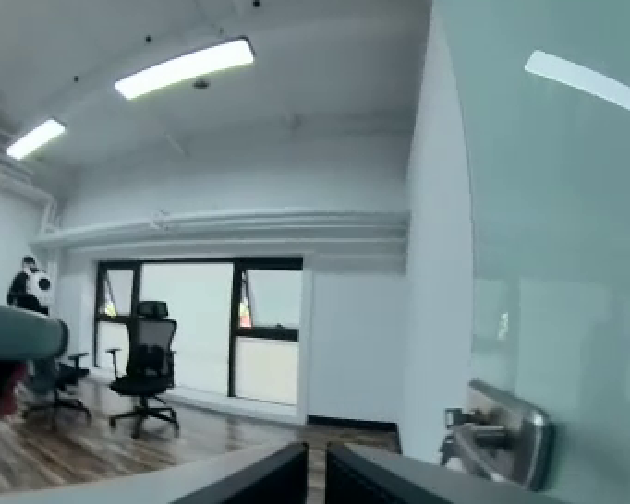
Q1. does pixel (69, 298) sit closer to the lens than pixel (270, 248) does
True or false?
A1. False

Q2. From the camera's point of view, is pixel (154, 340) more than 1m away? True or false?
A2. True

Q3. Can you tell how far pixel (279, 95) is from the camera?
A3. 2.70m

Q4. Out of pixel (357, 283) and pixel (252, 154), which one is the farther away?
A4. Pixel (252, 154)

Q5. Work out how far pixel (157, 340) is from the camera's viewpoint.
A5. 2.40m

